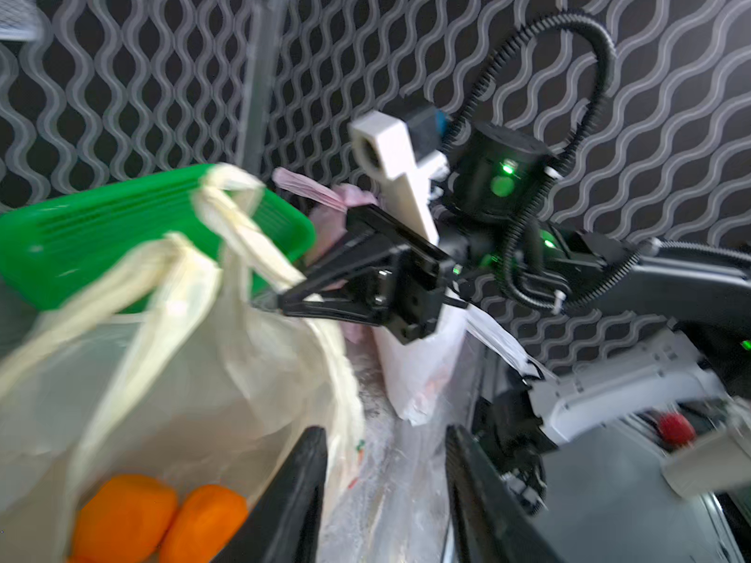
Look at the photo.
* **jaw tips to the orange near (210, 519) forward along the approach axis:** 0.098 m.
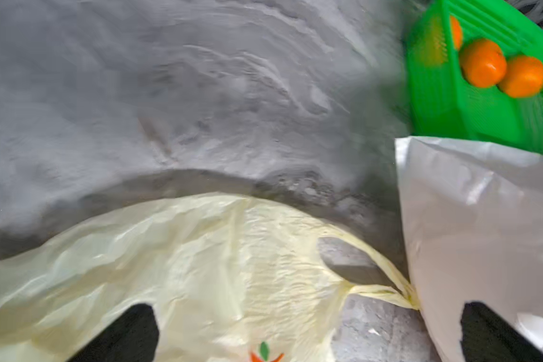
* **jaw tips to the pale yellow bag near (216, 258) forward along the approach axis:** 0.124 m.
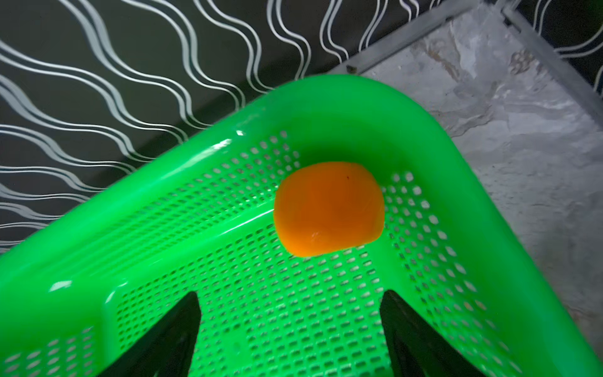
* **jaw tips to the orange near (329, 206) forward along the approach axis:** 0.038 m.
